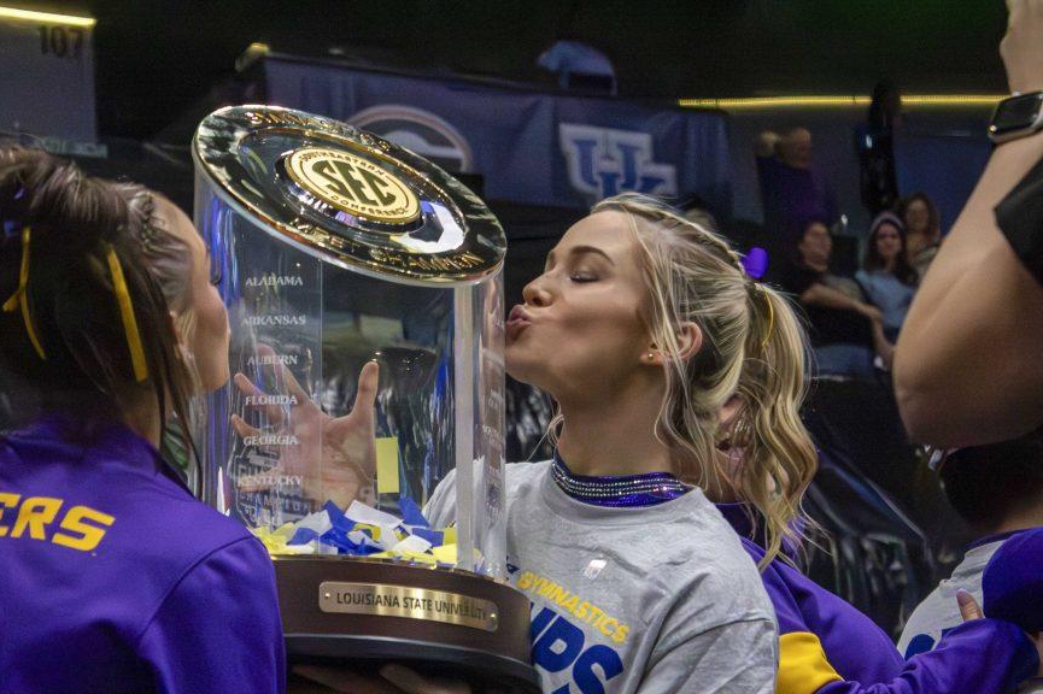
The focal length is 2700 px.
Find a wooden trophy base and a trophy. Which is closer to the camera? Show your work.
Wooden trophy base: at (408, 623), depth: about 195.9 cm
Trophy: at (361, 397), depth: about 221.5 cm
Depths: 195.9 < 221.5
Closer to the camera: wooden trophy base
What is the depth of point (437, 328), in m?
2.336
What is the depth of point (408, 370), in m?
2.302
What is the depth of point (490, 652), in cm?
199.8
